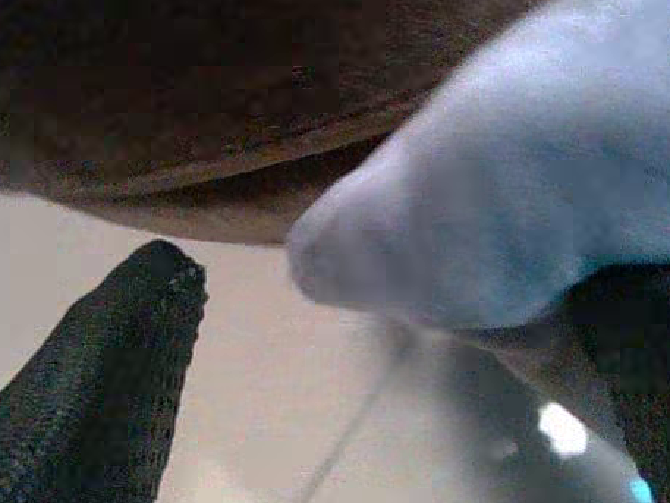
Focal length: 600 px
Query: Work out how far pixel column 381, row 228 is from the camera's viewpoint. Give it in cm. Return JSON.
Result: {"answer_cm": 8.9}
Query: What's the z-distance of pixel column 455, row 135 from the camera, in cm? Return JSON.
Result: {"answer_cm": 7.9}
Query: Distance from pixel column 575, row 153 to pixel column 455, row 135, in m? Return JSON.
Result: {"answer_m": 0.016}
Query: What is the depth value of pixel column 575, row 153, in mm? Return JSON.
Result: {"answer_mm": 75}
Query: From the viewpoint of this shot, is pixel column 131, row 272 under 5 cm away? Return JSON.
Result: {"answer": false}
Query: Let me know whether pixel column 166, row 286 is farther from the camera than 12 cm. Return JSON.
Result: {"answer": false}
